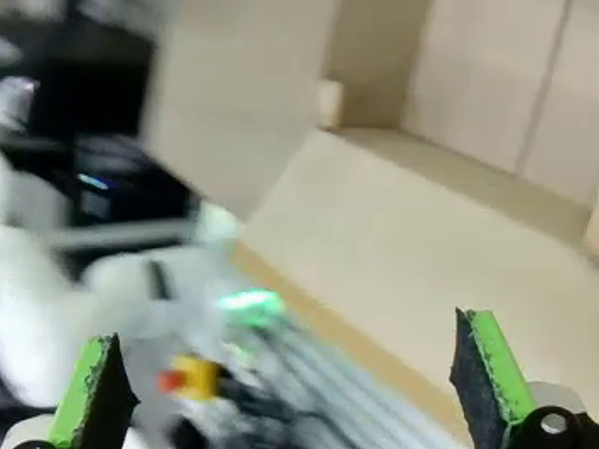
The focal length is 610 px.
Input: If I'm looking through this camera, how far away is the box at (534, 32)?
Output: 42.9 cm
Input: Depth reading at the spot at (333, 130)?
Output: 45.5 cm
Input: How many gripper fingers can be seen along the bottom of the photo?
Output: Two fingers
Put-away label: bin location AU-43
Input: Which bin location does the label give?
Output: Bin location AU-43
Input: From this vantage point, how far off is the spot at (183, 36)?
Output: 76.8 cm
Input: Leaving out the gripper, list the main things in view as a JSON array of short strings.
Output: ["open brown box", "blurry white rounded object", "red and yellow object", "glowing green light", "dark equipment", "grey metal rails"]
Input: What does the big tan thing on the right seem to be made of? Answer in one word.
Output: Cardboard
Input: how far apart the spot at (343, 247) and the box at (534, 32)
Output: 22.0 cm
